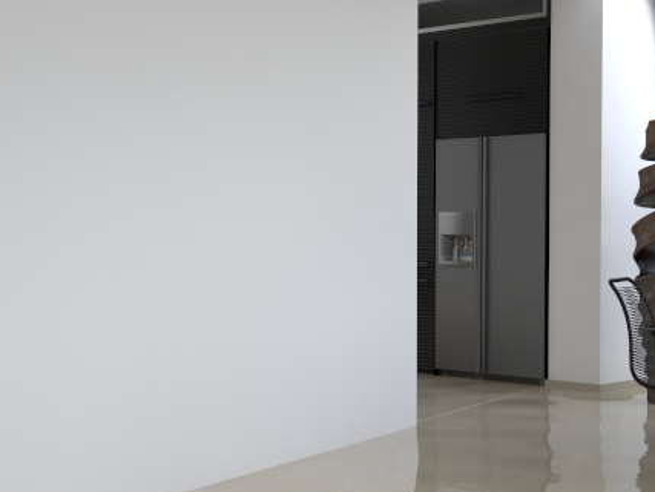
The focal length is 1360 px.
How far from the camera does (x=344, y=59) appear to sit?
7.09m

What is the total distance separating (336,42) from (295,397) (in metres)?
1.84

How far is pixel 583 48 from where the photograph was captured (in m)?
9.50

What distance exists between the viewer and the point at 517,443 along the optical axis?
23.8 feet

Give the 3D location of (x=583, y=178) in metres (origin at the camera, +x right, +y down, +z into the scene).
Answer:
(1.76, -0.46, 9.51)

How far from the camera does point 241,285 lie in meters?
6.27

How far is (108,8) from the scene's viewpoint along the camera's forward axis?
17.8ft

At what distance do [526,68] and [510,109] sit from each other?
0.32 metres

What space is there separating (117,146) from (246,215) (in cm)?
99

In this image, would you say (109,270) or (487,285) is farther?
(487,285)

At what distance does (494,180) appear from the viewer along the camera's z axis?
32.9 feet

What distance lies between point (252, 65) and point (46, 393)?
1993 mm

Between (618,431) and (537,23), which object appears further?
(537,23)

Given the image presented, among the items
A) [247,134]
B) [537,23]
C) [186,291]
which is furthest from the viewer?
[537,23]

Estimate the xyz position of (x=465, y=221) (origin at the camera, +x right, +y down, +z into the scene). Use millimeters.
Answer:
(1023, -181, 10197)

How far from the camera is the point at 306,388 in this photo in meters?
6.78

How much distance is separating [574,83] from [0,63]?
5511mm

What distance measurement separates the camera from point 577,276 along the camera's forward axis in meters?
9.56

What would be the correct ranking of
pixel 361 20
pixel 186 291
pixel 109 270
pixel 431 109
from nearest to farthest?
pixel 109 270 < pixel 186 291 < pixel 361 20 < pixel 431 109

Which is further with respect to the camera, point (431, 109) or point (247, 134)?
point (431, 109)

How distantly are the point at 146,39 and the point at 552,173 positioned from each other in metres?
4.69

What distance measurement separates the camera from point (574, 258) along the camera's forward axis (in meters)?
9.57

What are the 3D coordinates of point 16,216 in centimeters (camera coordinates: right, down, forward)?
(-115, -11, 496)
